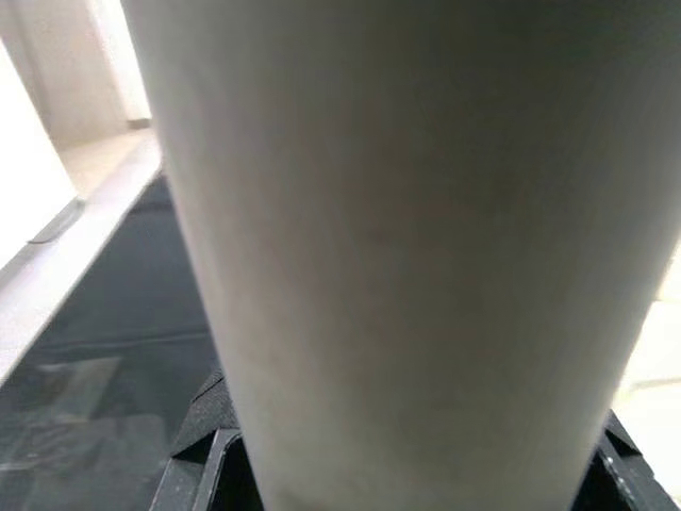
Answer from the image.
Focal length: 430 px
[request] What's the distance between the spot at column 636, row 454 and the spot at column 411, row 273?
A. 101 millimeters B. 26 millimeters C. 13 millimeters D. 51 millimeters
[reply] D.
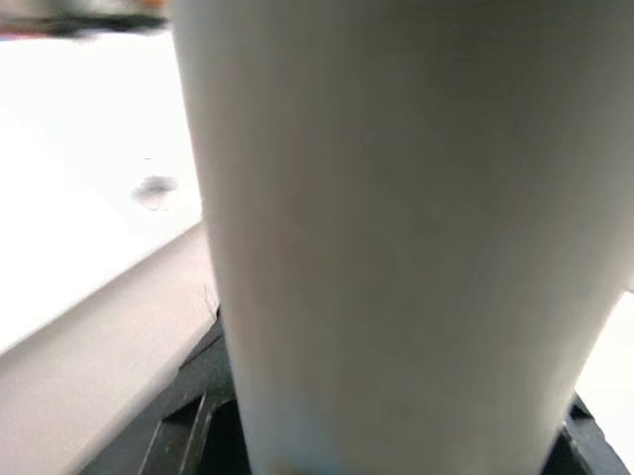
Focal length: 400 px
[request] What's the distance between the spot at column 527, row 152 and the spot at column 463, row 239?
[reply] 11 millimeters
